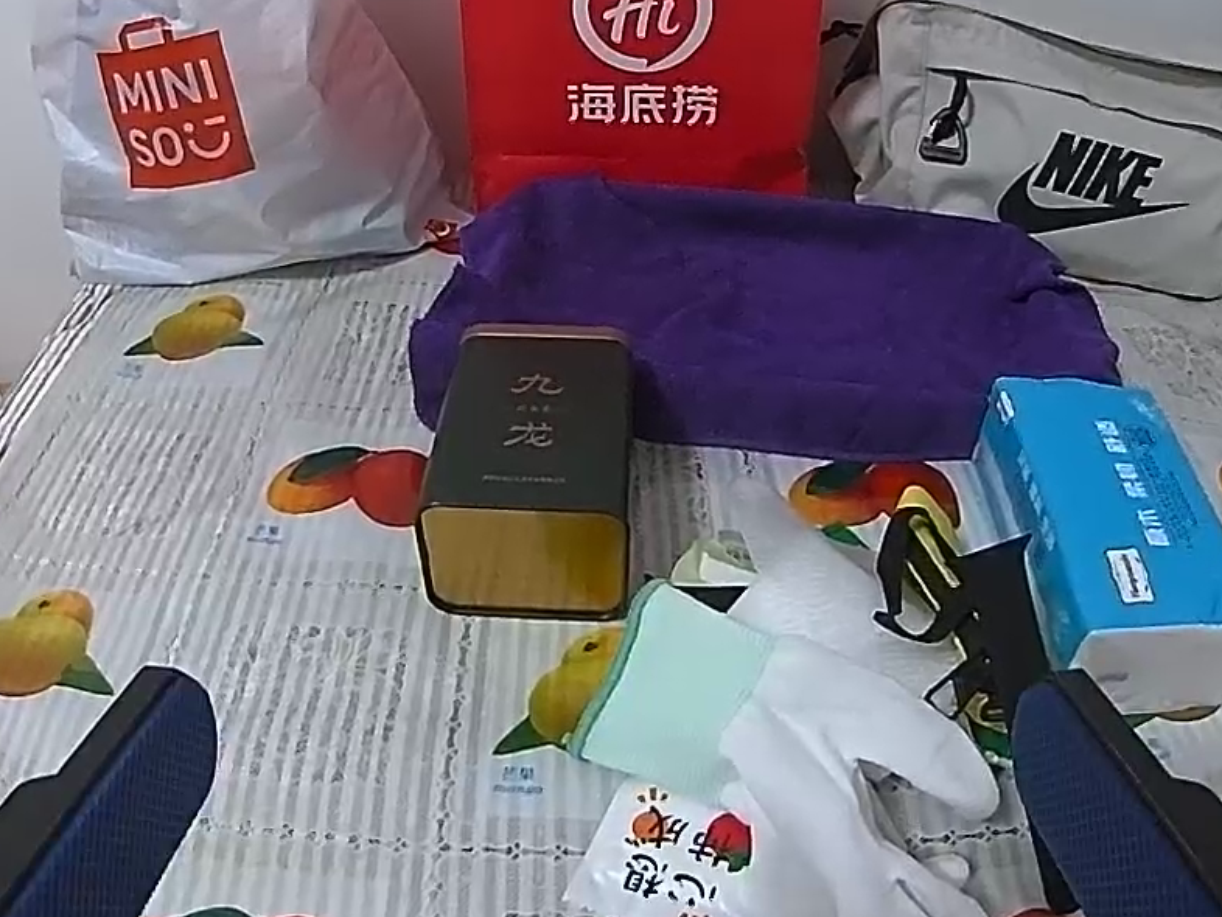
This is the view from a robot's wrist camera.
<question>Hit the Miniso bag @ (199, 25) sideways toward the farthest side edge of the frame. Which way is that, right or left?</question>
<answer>right</answer>
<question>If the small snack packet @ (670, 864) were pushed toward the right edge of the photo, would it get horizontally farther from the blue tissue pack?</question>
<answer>no</answer>
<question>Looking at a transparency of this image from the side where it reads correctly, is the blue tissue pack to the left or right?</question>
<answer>right</answer>
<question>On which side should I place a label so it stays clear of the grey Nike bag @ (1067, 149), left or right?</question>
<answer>left</answer>
